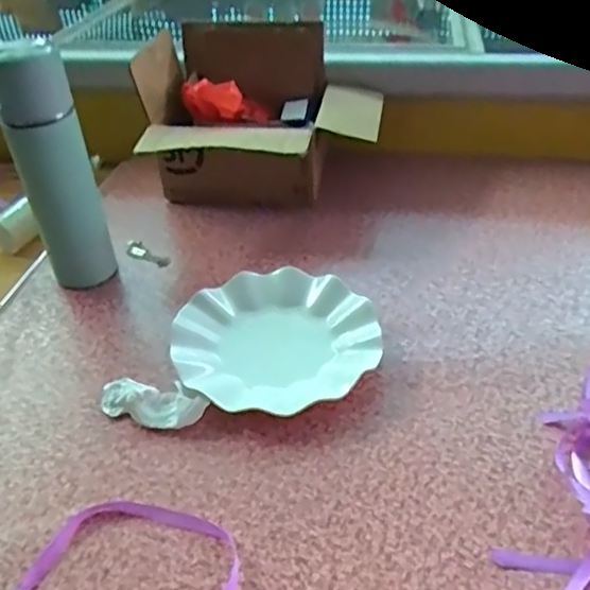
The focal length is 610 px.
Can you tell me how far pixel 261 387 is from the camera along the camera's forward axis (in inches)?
20.33

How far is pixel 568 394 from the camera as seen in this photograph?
1.670 feet

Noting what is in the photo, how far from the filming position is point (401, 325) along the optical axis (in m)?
0.583

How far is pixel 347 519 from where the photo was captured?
0.431 metres

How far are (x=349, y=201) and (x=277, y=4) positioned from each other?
1359 millimetres

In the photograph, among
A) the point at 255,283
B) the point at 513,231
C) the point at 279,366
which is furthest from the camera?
the point at 513,231

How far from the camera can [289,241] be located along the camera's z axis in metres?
0.708

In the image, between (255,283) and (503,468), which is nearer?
(503,468)

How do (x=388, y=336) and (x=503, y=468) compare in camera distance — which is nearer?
(x=503, y=468)

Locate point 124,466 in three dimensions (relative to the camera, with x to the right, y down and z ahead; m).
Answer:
(-0.132, 0.133, 0.475)

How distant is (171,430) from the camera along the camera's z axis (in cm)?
49.4

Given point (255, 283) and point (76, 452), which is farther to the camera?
point (255, 283)

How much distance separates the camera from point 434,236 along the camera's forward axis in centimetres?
70.1

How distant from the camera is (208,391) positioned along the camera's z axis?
1.653 ft

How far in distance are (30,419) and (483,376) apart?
1.269 ft

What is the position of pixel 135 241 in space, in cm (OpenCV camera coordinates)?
(-18.2, -6.1, 70.1)

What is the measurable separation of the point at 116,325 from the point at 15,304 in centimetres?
11.5

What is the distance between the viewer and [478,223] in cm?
71.8

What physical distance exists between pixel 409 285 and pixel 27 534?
409mm

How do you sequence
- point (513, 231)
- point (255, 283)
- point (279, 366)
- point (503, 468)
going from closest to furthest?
point (503, 468)
point (279, 366)
point (255, 283)
point (513, 231)

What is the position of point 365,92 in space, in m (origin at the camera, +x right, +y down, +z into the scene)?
(0.089, -0.255, 0.774)

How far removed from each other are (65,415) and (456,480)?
0.322 metres

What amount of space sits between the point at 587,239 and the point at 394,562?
0.450 metres
